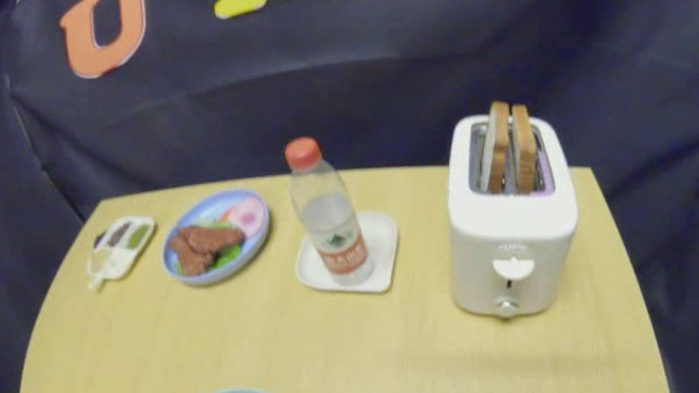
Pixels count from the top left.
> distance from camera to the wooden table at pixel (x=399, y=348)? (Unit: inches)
around 15 inches
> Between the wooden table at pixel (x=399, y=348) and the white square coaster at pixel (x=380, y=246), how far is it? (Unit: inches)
around 7 inches
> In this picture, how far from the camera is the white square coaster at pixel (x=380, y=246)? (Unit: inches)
around 20 inches
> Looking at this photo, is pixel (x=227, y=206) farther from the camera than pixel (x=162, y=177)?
no
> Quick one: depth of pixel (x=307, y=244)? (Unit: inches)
around 22 inches
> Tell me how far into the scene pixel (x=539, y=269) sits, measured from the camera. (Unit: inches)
around 12 inches
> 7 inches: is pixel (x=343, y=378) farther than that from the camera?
yes
